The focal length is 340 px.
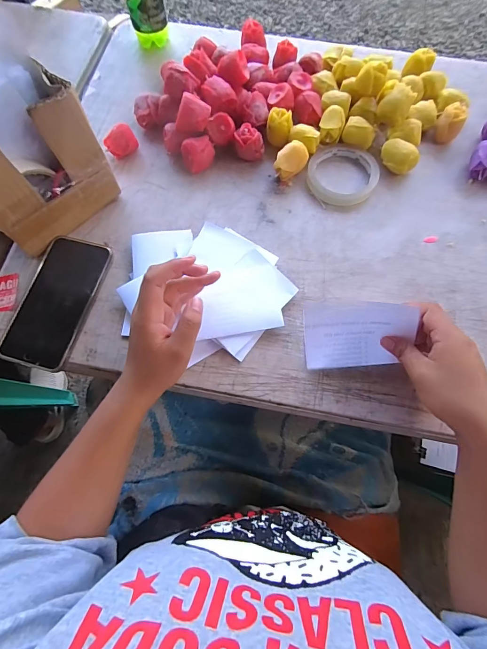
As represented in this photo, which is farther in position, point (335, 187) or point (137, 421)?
point (335, 187)

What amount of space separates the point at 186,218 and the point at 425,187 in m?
0.317

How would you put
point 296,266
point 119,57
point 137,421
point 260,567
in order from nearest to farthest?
point 260,567 < point 137,421 < point 296,266 < point 119,57

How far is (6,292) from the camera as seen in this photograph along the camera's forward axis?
407mm

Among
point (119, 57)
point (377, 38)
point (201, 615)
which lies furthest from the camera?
point (377, 38)

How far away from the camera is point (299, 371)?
1.222 ft

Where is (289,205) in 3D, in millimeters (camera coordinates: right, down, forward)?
(60, -154, 444)

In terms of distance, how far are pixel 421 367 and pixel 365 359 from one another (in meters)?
0.059

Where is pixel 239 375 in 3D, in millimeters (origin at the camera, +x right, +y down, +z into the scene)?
(-4, 56, 373)

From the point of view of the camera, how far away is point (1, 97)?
12.62 inches

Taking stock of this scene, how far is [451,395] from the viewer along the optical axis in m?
0.292

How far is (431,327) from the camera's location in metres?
0.314

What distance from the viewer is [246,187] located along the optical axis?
0.457 meters

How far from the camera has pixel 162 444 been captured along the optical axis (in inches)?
17.02

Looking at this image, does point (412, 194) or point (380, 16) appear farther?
point (380, 16)

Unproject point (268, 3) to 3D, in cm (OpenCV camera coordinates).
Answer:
(11.9, -154.7, 164.7)

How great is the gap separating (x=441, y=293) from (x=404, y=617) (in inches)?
12.19

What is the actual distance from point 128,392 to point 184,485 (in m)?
0.188

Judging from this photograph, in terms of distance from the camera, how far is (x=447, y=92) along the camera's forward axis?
0.464 metres

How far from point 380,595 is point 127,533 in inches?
11.13

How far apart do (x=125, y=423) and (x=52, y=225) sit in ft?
0.842

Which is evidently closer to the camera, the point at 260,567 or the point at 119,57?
the point at 260,567

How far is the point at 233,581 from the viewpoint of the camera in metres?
0.255
